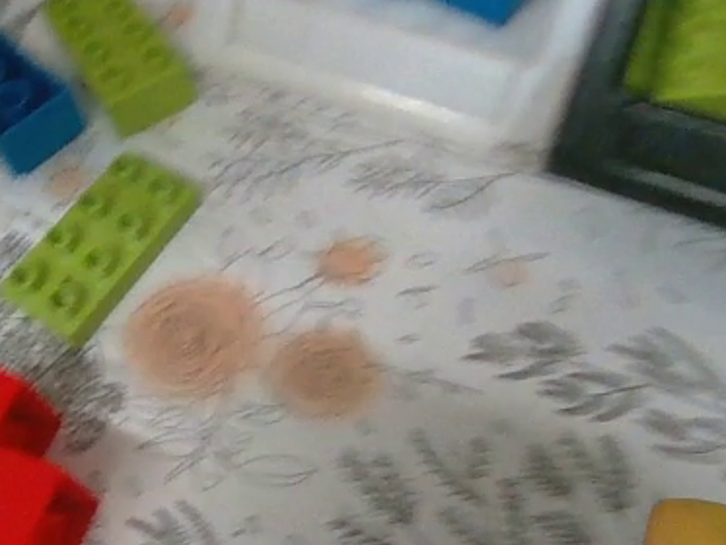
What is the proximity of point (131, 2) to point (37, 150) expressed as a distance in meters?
0.068

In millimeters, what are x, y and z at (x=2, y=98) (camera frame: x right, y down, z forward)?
(-125, -60, 251)

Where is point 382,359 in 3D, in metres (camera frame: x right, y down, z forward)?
(0.005, 0.025, 0.224)

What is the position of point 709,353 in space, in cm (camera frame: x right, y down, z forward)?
(9.8, 2.3, 22.5)

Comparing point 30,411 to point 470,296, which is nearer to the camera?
point 30,411

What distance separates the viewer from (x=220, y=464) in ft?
0.682

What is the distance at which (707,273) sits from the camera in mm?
238

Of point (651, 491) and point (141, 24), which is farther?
point (141, 24)

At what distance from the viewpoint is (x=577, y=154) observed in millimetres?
219

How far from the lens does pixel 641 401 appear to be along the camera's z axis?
218mm

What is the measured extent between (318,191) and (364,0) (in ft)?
0.303

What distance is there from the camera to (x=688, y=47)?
236 millimetres

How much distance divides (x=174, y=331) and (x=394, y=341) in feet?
0.218

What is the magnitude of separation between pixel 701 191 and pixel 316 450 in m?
0.127

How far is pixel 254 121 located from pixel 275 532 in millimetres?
142

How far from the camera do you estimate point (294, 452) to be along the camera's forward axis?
21.0 centimetres

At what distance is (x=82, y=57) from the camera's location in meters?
0.261

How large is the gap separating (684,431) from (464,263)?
7.6cm

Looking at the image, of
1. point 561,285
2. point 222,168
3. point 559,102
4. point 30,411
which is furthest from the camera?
point 222,168

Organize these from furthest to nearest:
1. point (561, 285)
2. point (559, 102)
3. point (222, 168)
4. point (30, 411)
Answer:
point (222, 168), point (561, 285), point (559, 102), point (30, 411)

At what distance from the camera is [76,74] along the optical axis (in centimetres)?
28.3

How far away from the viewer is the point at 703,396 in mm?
219

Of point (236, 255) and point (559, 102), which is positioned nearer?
point (559, 102)
